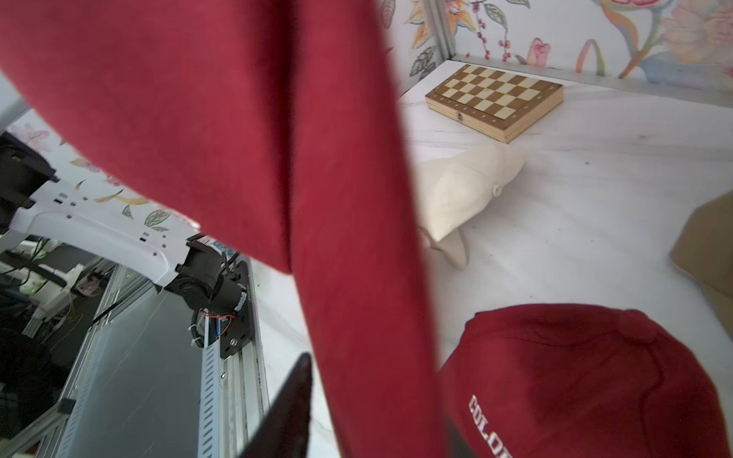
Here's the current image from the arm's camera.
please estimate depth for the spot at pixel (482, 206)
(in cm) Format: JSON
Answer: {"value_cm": 33.5}
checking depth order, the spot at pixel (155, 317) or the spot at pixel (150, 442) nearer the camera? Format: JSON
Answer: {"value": "spot at pixel (150, 442)"}
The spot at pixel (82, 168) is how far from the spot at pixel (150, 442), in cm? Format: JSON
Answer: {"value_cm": 55.7}
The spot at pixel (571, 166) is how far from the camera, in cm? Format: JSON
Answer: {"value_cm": 40.0}
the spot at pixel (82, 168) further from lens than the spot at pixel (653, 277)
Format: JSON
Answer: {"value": true}
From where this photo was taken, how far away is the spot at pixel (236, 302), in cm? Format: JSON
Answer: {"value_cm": 52.9}
